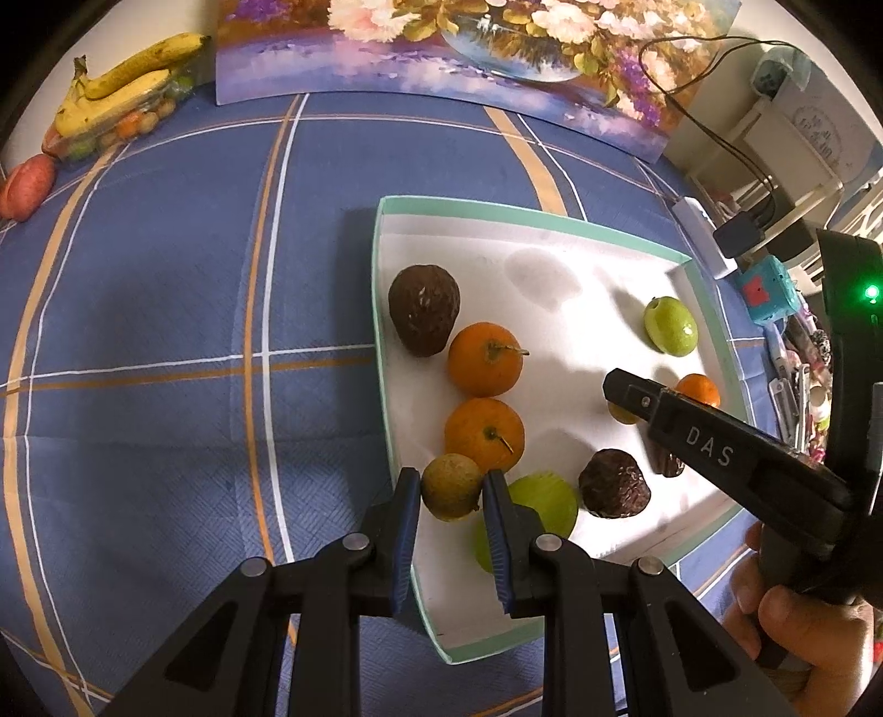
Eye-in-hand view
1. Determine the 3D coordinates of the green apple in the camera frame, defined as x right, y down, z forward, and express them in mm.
(160, -44, 201)
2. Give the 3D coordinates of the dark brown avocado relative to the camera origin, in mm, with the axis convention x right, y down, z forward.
(-10, -35, 150)
